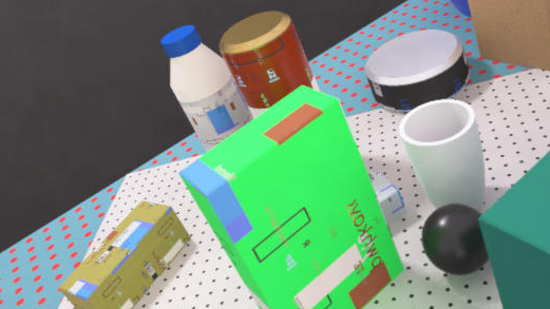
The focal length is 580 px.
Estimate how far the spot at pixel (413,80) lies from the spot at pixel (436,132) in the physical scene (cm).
10

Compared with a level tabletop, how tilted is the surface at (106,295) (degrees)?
90

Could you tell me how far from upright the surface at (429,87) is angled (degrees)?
0

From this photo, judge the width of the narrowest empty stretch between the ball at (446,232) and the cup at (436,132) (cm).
1

